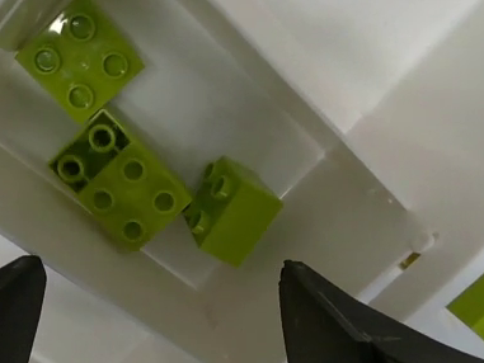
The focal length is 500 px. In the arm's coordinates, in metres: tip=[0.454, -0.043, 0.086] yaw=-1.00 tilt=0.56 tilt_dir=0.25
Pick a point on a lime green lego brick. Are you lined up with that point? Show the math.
Lime green lego brick: at (80, 59)
Spot straight below the gripper: (137, 218)
Offset right in the picture: about -0.018 m
Offset up in the picture: about 0.058 m
Picture right, in the arm's axes = (cos(yaw), sin(yaw)) = (cos(-1.00), sin(-1.00)) = (0.540, -0.841)
Picture up, in the arm's axes = (-sin(yaw), cos(yaw)) = (0.841, 0.540)
Move = offset right * picture right + offset up * picture up = -0.018 * (0.540, -0.841) + 0.058 * (0.841, 0.540) = (0.039, 0.046) m
Goal = tip + move = (0.454, -0.043) + (0.039, 0.046) = (0.493, 0.003) m
Length of the move = sqrt(0.039^2 + 0.046^2) = 0.060 m
Lined up (within 0.02 m)? 0.060 >= 0.02, so no
